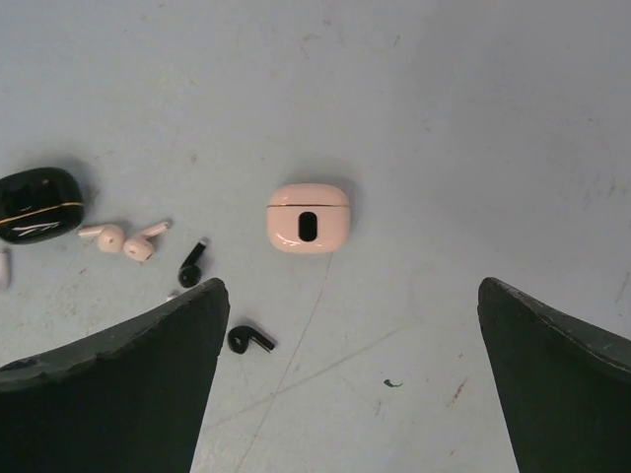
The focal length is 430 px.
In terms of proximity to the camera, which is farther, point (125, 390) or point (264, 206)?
point (264, 206)

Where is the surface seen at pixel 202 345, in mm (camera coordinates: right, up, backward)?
(-33, -33, -130)

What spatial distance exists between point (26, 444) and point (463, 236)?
0.27m

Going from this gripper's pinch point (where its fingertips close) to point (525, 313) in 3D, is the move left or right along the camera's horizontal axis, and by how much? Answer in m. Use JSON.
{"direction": "right", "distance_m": 0.041}

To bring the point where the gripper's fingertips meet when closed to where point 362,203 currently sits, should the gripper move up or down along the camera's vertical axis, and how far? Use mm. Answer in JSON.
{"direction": "up", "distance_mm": 41}

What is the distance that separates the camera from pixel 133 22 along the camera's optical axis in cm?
30.5

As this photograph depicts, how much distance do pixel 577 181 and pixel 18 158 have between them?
388 mm

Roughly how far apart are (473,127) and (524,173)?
0.05 meters

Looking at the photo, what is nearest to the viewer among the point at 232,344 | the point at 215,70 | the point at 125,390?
the point at 125,390

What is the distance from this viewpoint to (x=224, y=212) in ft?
0.96

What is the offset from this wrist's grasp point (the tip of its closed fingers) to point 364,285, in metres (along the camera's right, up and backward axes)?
(0.021, -0.015, -0.140)

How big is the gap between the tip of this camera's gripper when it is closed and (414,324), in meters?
0.15

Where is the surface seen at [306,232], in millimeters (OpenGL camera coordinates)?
(-5, 3, -268)

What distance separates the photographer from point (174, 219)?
0.29m

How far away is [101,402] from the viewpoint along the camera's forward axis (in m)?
0.08

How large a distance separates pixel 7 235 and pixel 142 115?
0.363ft

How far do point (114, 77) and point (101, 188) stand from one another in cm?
7.8

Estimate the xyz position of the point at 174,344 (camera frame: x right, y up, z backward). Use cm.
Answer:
(-3.6, -2.7, -11.1)

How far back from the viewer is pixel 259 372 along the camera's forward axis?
286mm

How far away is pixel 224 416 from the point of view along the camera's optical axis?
0.935 feet

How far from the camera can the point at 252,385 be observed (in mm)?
286

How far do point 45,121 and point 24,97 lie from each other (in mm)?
22

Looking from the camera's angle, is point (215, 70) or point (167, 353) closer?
point (167, 353)

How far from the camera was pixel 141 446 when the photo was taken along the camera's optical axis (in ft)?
0.31

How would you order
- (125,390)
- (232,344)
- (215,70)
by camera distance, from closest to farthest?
(125,390) → (232,344) → (215,70)

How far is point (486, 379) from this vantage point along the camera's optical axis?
28.3 centimetres
